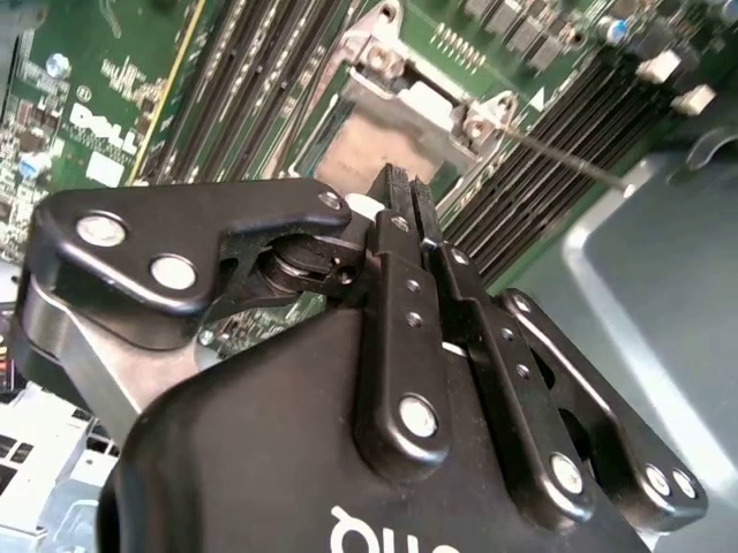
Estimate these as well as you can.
Tell me the distance from the viewpoint to the spot at (582, 141). (Unit: centimetres) Digits only. Answer: 18.9
What's the depth of the spot at (232, 69) in this frame? (Unit: centimetres) Digits only. Answer: 17.1
The spot at (251, 387) and the spot at (263, 298): which is further from the camera? Answer: spot at (263, 298)
Give me the direct distance from the spot at (232, 69) to the spot at (731, 407). (Unit: centimetres) Digits only. Answer: 19.7
Based on this photo, what's the distance between the spot at (582, 141) and the spot at (337, 483)? (Unit: centimetres) Digits only. Answer: 18.0
How far does the camera sit from the spot at (731, 407)? (Unit: centimetres) Digits only. Answer: 12.8
depth from camera for the spot at (337, 483)
(Unit: centimetres) Digits only. Answer: 6.0
